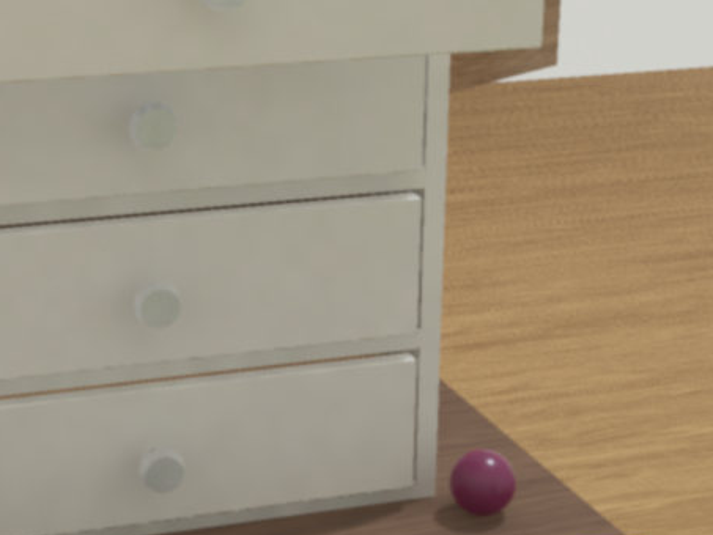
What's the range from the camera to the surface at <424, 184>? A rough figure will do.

About 1064 mm

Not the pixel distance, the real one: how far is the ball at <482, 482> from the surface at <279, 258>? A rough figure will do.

About 198 mm

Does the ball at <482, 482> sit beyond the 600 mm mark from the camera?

Yes

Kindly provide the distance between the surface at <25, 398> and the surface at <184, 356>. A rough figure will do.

About 99 mm

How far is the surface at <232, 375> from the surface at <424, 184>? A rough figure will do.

About 168 mm

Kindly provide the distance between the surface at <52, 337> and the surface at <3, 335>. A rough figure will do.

About 29 mm

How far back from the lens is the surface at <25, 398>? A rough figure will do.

About 1016 mm

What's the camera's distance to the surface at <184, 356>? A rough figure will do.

About 1033 mm

